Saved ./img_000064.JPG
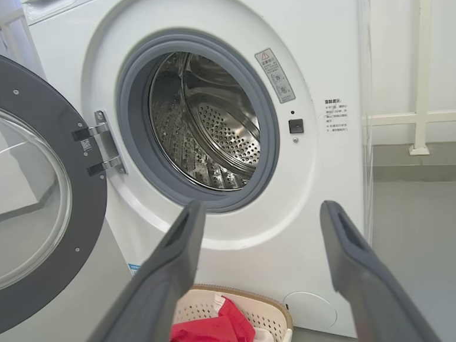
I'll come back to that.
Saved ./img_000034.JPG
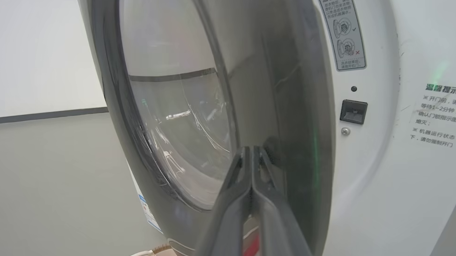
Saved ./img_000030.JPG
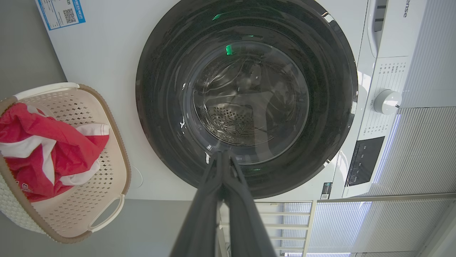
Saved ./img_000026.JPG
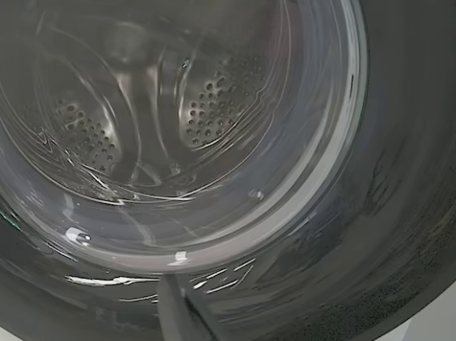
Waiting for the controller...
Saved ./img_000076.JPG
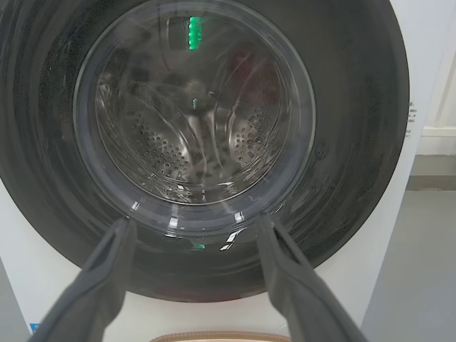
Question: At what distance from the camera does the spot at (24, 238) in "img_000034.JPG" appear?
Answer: About 645 millimeters

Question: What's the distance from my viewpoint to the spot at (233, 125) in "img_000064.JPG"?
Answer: About 813 millimeters

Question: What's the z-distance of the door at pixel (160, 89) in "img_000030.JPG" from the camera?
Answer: About 354 millimeters

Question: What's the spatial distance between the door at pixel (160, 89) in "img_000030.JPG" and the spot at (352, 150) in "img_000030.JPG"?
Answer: About 459 millimeters

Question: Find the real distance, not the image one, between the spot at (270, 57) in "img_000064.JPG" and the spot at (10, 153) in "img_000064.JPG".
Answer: About 405 millimeters

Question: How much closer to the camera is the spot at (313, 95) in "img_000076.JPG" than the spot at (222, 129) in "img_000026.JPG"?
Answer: 71 millimeters

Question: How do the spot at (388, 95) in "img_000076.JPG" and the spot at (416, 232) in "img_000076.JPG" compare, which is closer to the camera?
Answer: The spot at (388, 95) in "img_000076.JPG"

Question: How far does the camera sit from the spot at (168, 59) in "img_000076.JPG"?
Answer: About 339 millimeters

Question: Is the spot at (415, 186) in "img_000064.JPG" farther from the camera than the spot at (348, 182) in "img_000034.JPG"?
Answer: Yes

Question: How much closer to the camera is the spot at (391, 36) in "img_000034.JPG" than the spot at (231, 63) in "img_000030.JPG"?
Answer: 247 millimeters

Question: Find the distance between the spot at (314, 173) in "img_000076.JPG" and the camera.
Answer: About 372 millimeters

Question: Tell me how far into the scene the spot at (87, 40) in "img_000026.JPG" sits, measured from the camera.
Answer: About 361 millimeters

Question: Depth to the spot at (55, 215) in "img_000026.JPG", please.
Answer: About 399 millimeters

